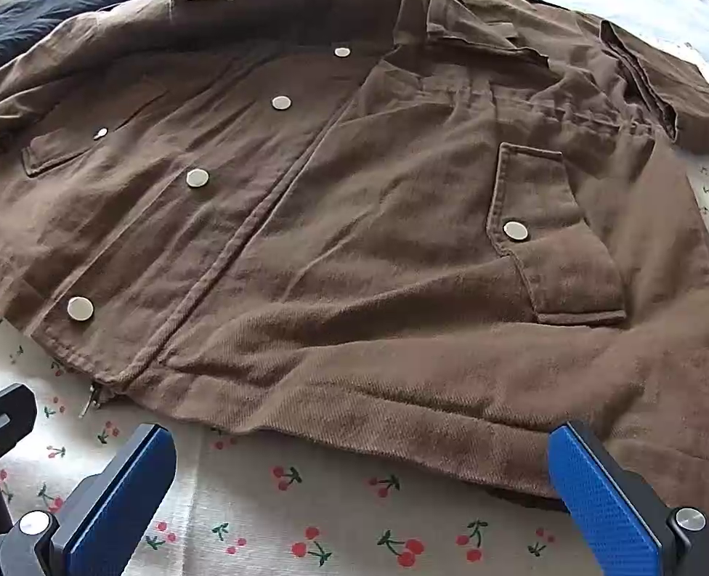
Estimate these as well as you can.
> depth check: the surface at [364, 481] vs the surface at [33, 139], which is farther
The surface at [33, 139].
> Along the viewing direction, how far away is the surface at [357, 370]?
Approximately 175 mm.
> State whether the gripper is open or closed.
The gripper is open, with its blue-padded fingers spread wide apart.
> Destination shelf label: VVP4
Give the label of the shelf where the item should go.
The item should go to the shelf labelled VVP4.
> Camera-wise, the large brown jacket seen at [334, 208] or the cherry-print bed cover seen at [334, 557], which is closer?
The cherry-print bed cover.
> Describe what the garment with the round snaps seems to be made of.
It seems to be made of a sturdy woven fabric, such as cotton twill.
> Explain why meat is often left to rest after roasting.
Resting lets the juices settle back through the meat, so less runs out when it is cut.
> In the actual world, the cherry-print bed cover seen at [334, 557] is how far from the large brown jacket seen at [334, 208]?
Approximately 187 mm.
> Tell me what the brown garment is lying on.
The brown garment is lying on a white cloth printed with red cherries.
